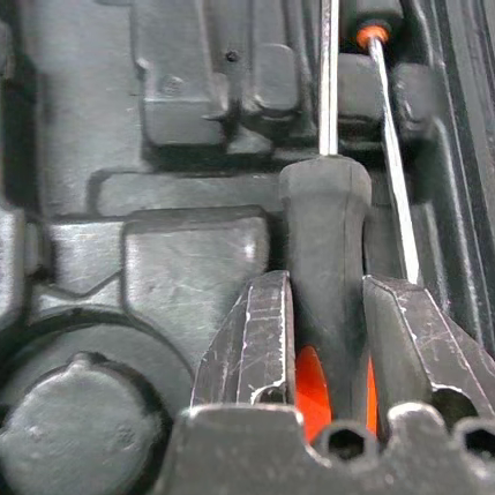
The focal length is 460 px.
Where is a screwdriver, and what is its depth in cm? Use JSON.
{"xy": [325, 189], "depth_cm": 10.5}
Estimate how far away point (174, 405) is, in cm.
10.4
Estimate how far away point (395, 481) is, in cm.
4.9
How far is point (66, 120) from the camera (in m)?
0.13
